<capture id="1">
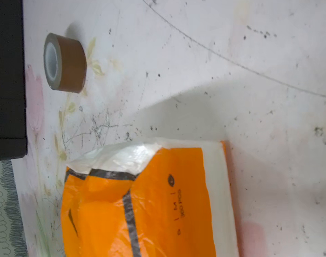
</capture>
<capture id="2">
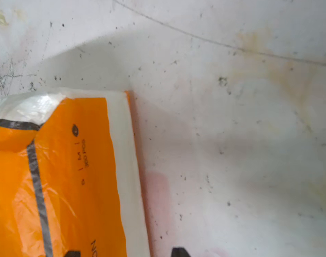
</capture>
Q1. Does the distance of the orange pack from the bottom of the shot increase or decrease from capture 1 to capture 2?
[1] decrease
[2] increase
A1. 2

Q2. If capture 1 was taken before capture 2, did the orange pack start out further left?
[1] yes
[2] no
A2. 2

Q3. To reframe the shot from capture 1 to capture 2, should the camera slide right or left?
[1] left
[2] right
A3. 2

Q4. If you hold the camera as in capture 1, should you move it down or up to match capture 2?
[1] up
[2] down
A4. 2

